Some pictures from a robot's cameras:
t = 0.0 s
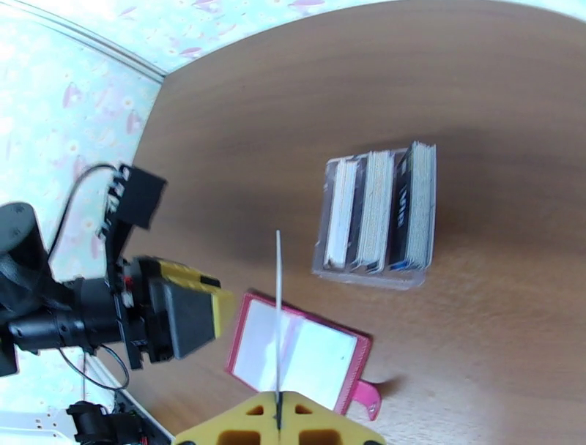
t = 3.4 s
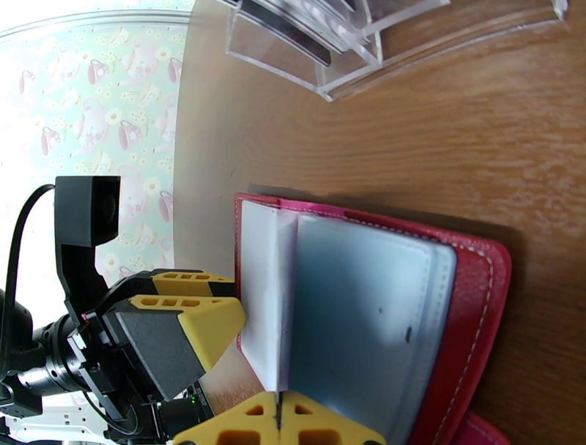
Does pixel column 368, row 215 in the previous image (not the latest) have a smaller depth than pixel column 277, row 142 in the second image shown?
no
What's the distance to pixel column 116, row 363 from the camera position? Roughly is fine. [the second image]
14 cm
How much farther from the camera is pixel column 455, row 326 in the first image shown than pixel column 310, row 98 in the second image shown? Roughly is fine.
11 cm
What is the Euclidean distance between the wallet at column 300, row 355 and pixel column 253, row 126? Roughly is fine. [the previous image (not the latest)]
30 cm
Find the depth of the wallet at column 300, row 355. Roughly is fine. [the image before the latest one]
30 cm
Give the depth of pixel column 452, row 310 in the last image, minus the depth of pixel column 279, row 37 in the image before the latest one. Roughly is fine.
-36 cm
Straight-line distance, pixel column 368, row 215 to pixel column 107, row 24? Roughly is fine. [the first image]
69 cm
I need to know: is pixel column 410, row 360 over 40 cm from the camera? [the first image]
no
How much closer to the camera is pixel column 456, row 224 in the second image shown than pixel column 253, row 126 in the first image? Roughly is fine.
34 cm
